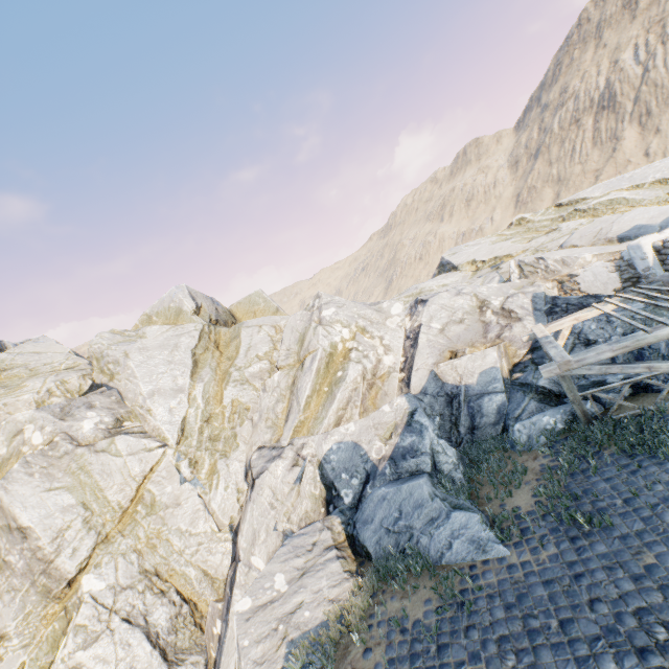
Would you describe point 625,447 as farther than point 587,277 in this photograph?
No

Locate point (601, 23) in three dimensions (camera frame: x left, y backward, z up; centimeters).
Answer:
(-5165, -6469, 6014)

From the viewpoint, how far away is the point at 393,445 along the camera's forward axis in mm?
10852

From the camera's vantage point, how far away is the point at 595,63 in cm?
6084

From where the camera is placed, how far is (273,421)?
15.6 metres

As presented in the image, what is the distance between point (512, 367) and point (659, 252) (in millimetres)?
6009

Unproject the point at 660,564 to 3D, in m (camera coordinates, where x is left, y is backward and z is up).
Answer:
(-5.06, -5.20, -3.59)

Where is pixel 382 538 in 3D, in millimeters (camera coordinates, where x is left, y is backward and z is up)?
(-1222, -8594, -5250)

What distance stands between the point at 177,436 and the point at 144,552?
4.61 meters

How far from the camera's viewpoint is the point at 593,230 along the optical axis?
16.3 metres

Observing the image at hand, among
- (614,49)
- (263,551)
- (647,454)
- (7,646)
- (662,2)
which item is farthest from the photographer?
(614,49)

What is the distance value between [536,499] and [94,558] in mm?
16298

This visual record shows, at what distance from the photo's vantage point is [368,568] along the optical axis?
27.0 ft

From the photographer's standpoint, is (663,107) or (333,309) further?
(663,107)

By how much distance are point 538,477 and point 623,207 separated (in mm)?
19076

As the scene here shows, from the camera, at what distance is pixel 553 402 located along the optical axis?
1047cm

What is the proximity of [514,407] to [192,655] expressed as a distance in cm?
1467

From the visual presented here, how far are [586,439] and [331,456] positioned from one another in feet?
24.6

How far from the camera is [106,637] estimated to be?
12.2 meters

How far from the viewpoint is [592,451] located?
26.3ft

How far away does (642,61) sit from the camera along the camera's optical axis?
49531mm

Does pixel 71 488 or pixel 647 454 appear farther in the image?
pixel 71 488

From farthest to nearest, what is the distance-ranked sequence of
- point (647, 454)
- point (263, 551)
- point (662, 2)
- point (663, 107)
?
point (662, 2), point (663, 107), point (263, 551), point (647, 454)
